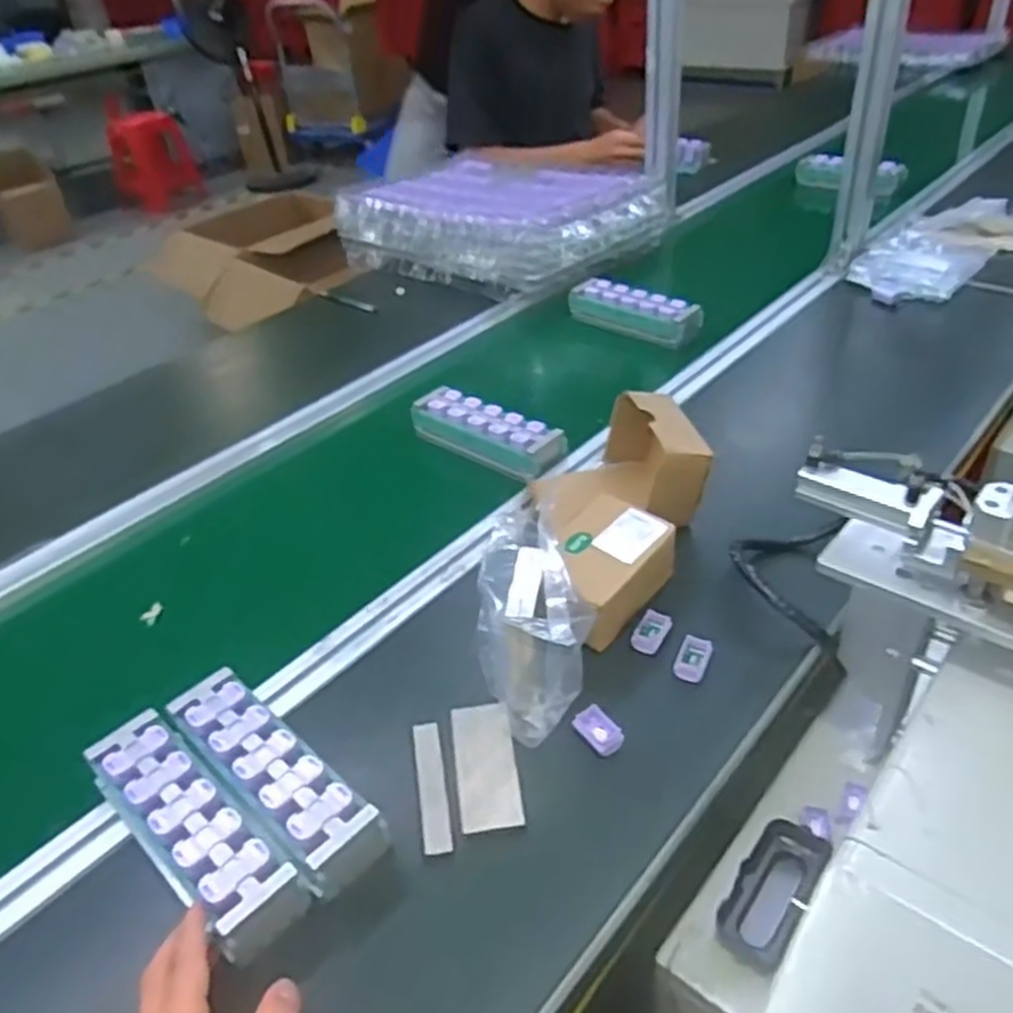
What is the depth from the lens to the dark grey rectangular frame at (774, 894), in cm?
61.3
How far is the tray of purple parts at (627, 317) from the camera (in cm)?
118.9
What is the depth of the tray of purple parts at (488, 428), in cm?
95.9
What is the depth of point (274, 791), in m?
0.562
